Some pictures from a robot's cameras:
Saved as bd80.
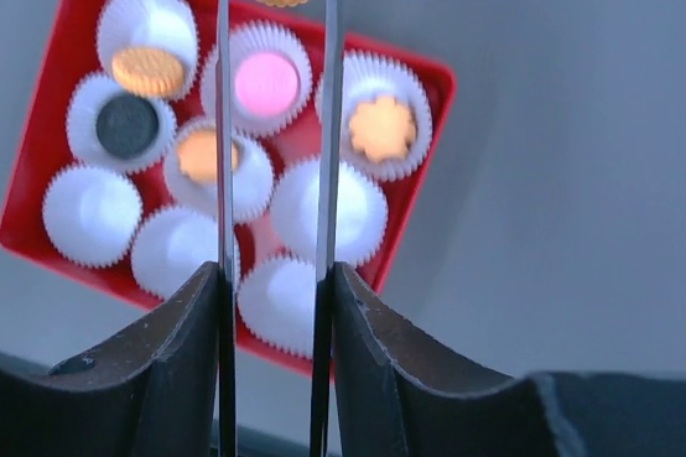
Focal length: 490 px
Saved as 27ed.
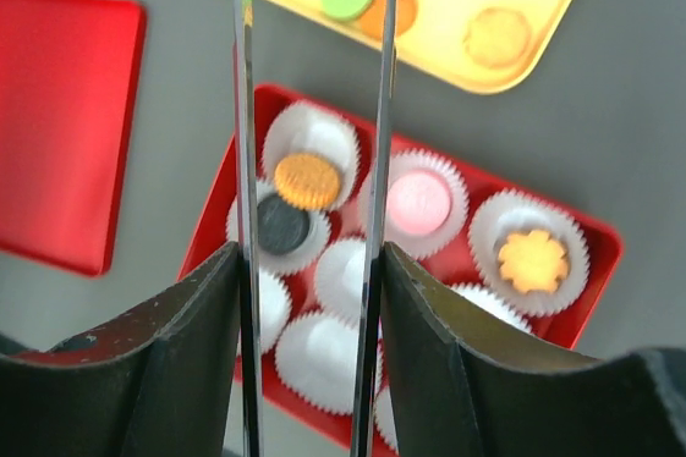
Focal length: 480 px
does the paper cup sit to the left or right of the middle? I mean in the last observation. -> right
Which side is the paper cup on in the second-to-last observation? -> left
